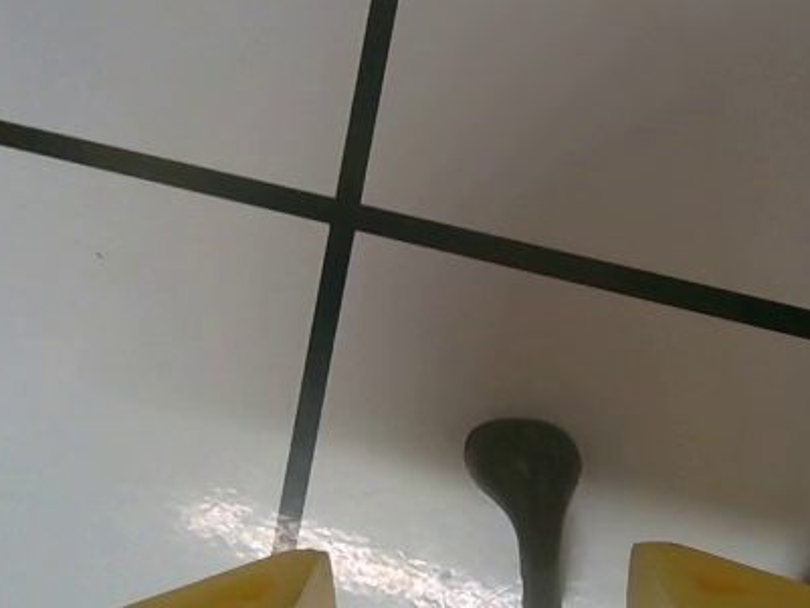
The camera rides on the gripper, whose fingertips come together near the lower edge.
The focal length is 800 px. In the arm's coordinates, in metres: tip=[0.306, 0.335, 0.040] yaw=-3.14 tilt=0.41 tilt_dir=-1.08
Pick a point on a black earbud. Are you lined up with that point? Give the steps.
Black earbud: pixel (524, 477)
Spot straight below the gripper: (504, 528)
Offset right in the picture ≈ 0.003 m
Offset up in the picture ≈ 0.008 m
Picture right, in the arm's axes = (cos(yaw), sin(yaw)) = (cos(-3.14), sin(-3.14)) = (-1.000, -0.002)
Picture up, in the arm's axes = (-sin(yaw), cos(yaw)) = (0.002, -1.000)
Move = offset right * picture right + offset up * picture up = 0.003 * (-1.000, -0.002) + 0.008 * (0.002, -1.000) = (-0.003, -0.008) m
Goal = tip + move = (0.306, 0.335) + (-0.003, -0.008) = (0.303, 0.327) m
Distance to move = sqrt((-0.003)^2 + (-0.008)^2) = 0.009 m
Lined up (within 0.02 m)? 0.009 < 0.02, so yes
